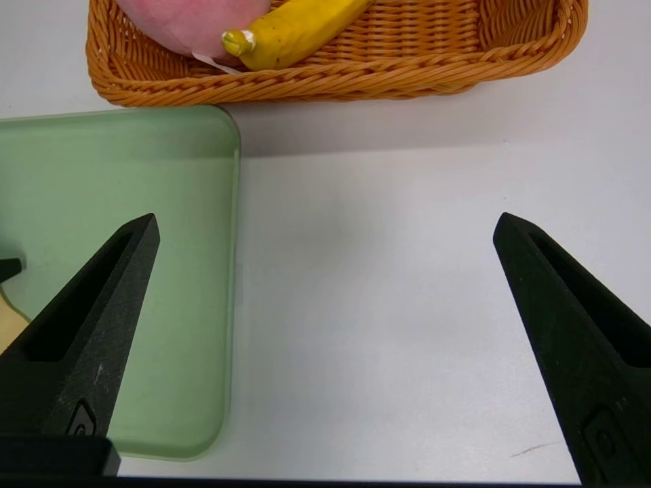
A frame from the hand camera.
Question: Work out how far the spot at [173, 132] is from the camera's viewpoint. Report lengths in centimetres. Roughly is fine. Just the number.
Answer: 35

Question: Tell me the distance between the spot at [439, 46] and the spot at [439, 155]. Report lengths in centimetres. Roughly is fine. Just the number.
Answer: 8

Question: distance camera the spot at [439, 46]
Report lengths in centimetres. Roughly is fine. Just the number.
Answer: 33

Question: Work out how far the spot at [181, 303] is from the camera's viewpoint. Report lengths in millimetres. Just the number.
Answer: 330

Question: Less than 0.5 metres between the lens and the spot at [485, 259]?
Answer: yep

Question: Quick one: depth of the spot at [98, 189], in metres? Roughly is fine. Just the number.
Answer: 0.35

